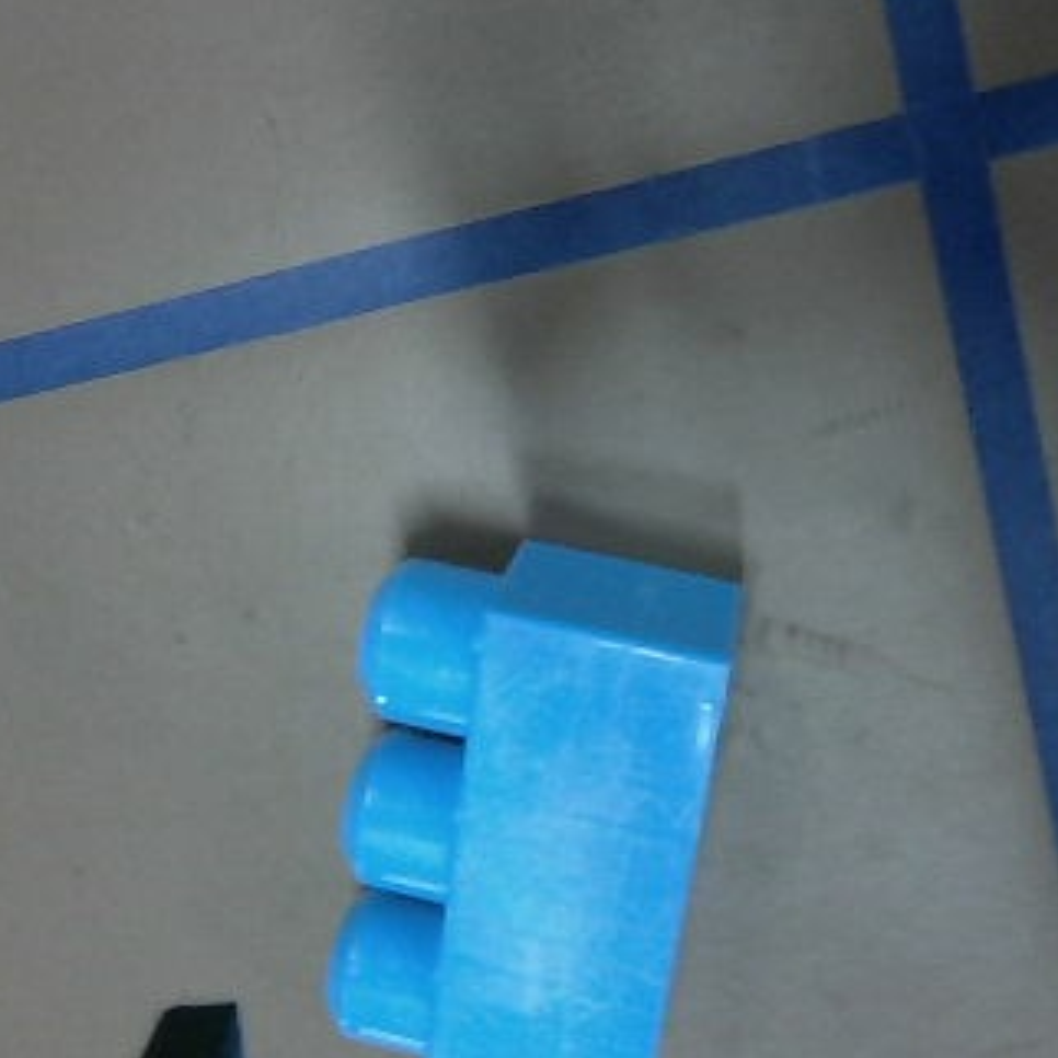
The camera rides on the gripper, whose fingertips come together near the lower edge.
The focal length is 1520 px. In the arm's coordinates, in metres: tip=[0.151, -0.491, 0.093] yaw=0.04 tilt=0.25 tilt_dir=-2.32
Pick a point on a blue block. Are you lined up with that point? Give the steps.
Blue block: at (527, 849)
Spot straight below the gripper: (717, 751)
Offset right in the picture ≈ -0.030 m
Offset up in the picture ≈ -0.020 m
Picture right, in the arm's axes = (cos(yaw), sin(yaw)) = (cos(0.04), sin(0.04)) = (0.999, 0.040)
Picture up, in the arm's axes = (-sin(yaw), cos(yaw)) = (-0.040, 0.999)
Move = offset right × picture right + offset up × picture up = -0.030 × (0.999, 0.040) + (-0.020) × (-0.040, 0.999) = (-0.029, -0.021) m
Target = tip + move = (0.151, -0.491) + (-0.029, -0.021) = (0.122, -0.512) m
Distance to move = √((-0.029)² + (-0.021)²) = 0.036 m
Lined up (within 0.02 m)? 0.036 ≥ 0.02, so no
